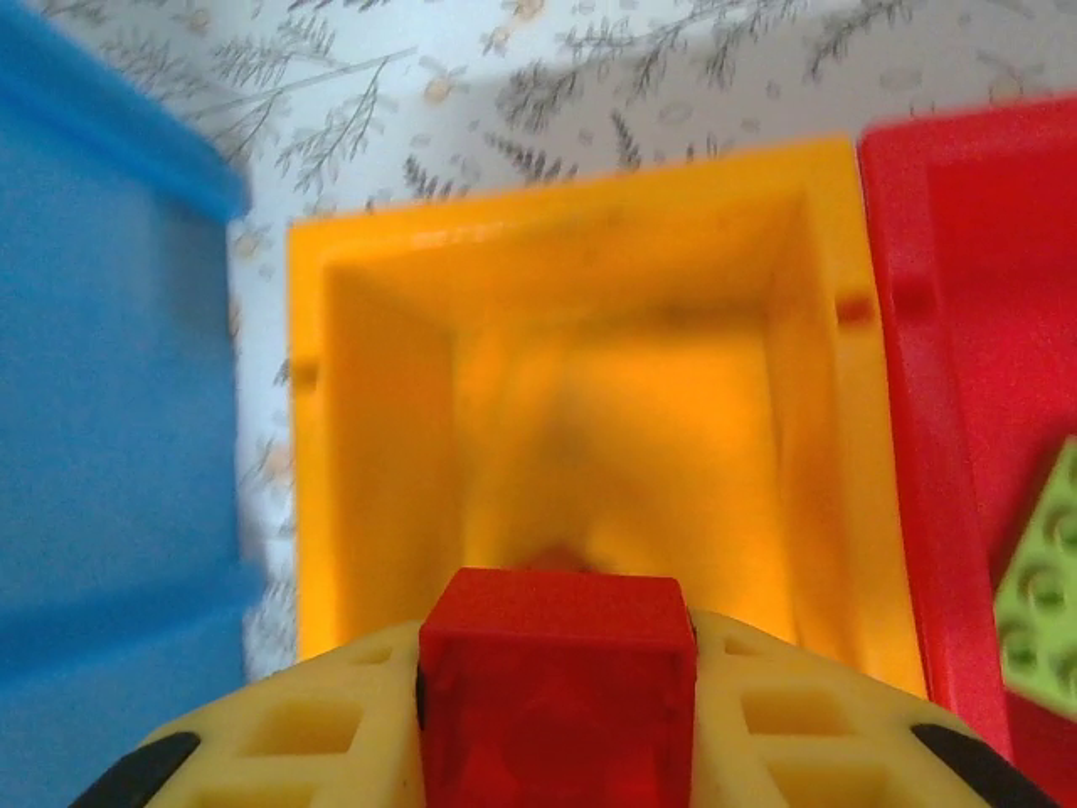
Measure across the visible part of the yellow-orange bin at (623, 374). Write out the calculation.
True span ≈ 11.7 cm
Opposite edges: (298, 485), (886, 414)
Span in the image = √((886 - 298)² + (485 - 414)²) = 592 px
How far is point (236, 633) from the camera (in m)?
0.216
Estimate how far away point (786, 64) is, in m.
0.204
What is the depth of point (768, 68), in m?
0.206
